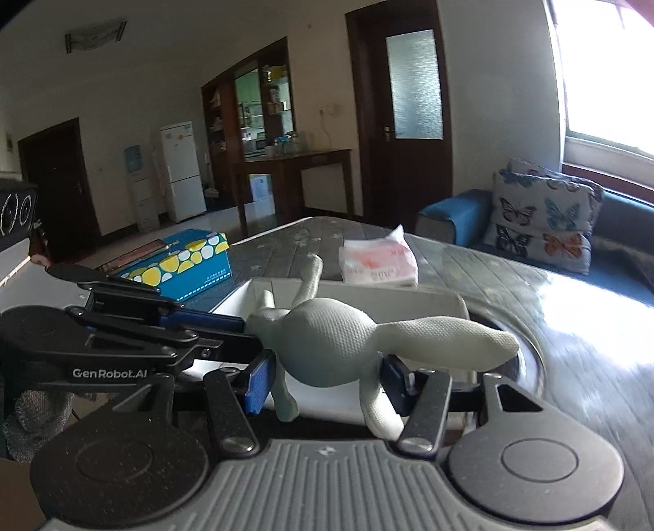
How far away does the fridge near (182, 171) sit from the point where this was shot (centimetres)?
That's 372.7 cm.
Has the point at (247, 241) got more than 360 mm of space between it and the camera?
Yes.
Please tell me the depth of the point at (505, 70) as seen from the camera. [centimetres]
Roughly 130.7 cm.
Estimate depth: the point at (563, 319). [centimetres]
Maybe 36.4 cm.
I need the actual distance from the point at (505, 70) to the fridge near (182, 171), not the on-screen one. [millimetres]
It comes to 4001 mm.
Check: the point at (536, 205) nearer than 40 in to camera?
No.
